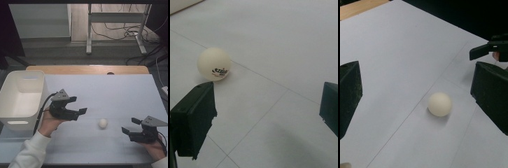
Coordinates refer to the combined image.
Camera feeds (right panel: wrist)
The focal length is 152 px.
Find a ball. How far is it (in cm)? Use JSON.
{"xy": [439, 104], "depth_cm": 23.7}
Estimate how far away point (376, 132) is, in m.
0.225
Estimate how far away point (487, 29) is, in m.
0.880
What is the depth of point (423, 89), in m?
0.297
